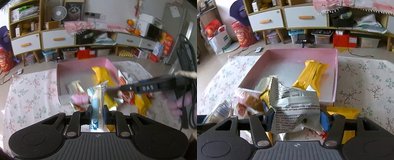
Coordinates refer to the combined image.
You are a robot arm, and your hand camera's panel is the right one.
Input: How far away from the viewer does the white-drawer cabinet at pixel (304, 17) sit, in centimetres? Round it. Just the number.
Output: 87
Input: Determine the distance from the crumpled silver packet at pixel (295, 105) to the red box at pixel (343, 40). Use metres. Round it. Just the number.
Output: 1.00
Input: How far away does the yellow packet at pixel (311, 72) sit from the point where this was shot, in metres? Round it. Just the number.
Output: 0.28
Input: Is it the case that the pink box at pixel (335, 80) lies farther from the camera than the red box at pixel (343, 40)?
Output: No
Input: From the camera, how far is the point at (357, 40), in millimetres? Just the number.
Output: 933
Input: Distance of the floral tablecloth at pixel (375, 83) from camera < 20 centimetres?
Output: No
